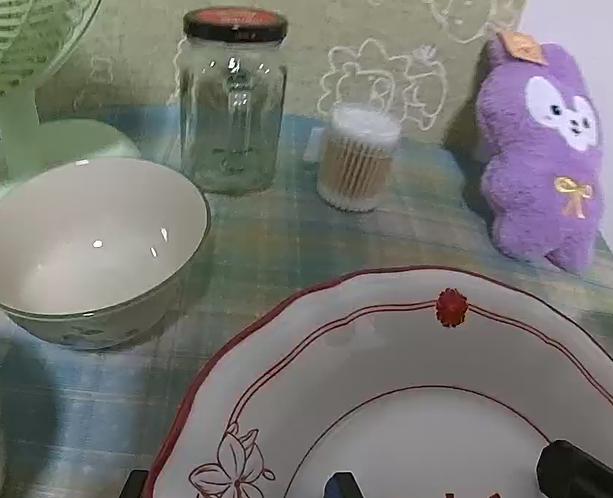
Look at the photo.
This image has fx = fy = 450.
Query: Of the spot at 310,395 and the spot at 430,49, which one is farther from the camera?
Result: The spot at 430,49
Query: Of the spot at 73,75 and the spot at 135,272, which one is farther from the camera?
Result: The spot at 73,75
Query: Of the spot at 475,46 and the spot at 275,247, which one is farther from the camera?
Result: The spot at 475,46
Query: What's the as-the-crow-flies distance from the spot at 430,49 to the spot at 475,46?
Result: 0.048 metres
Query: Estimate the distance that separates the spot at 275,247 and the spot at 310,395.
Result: 0.196 metres
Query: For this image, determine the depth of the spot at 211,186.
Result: 0.342 metres
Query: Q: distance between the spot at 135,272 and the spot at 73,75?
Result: 0.285 metres
